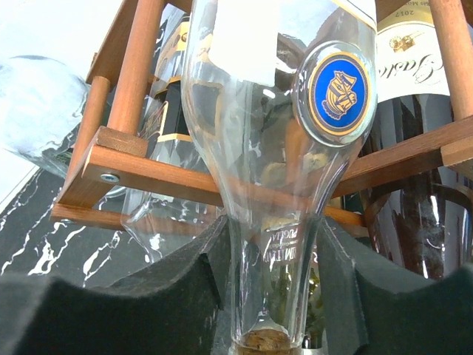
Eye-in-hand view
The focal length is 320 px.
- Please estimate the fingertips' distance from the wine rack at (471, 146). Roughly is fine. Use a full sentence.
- Measured from the fingertips, the wine rack at (471, 146) is 0.09 m away.
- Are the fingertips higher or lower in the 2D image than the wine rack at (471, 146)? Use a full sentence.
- The fingertips are lower in the 2D image.
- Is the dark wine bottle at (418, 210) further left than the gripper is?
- no
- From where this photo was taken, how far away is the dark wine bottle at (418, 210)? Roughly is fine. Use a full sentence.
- The dark wine bottle at (418, 210) appears at a camera distance of 0.18 m.
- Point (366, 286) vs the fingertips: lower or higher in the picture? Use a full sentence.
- Point (366, 286) is lower in the picture.
